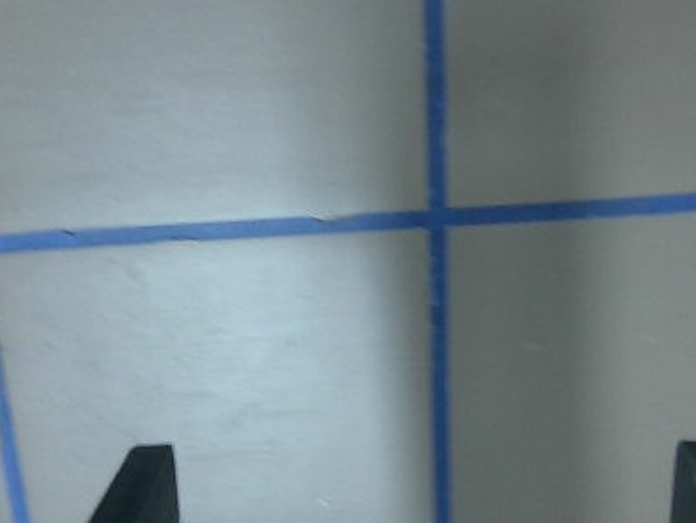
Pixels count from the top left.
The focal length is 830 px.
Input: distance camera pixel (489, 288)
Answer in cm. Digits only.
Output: 43.0
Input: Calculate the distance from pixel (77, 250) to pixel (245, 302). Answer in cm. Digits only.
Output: 9.0
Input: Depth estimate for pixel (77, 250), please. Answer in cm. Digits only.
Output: 43.0
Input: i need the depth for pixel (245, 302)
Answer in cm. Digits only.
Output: 43.5
